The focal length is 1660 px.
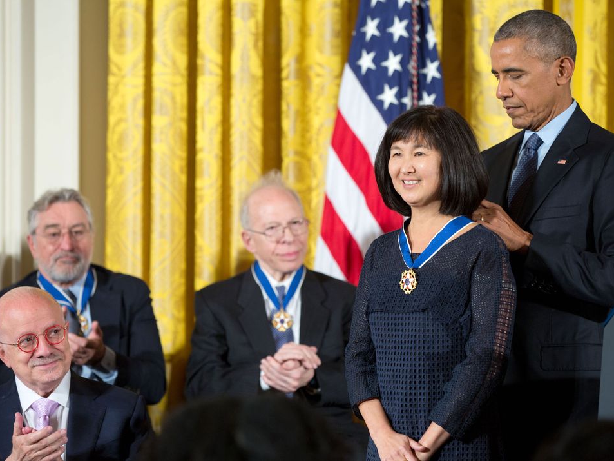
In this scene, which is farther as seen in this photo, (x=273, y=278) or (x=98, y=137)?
(x=98, y=137)

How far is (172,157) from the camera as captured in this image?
29.8 feet

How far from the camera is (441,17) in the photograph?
9.13 metres

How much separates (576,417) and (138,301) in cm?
343

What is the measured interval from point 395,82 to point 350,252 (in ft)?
2.97

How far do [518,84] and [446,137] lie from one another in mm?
675

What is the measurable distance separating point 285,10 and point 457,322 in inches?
196

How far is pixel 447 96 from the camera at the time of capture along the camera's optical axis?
953 cm

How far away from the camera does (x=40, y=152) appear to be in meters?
9.05

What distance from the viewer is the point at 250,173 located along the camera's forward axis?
30.1 feet

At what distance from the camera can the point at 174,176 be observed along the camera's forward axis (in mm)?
9085

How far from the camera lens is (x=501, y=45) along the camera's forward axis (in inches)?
208

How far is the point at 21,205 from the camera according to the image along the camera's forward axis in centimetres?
879

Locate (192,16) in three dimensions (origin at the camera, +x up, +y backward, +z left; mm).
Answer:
(1210, -9412, 645)

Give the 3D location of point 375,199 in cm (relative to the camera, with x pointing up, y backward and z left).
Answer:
(16, -842, -35)

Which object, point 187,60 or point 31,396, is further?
point 187,60

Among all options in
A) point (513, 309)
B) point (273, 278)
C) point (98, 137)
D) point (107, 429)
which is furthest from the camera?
point (98, 137)

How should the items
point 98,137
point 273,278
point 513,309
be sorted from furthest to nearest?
point 98,137
point 273,278
point 513,309

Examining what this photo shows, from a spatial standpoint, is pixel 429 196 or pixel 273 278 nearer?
pixel 429 196

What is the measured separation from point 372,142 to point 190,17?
1543 millimetres

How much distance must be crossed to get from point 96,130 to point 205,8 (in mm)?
1009

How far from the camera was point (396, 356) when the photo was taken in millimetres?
4568

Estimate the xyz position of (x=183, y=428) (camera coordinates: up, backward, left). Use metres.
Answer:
(-0.25, -2.14, 0.16)
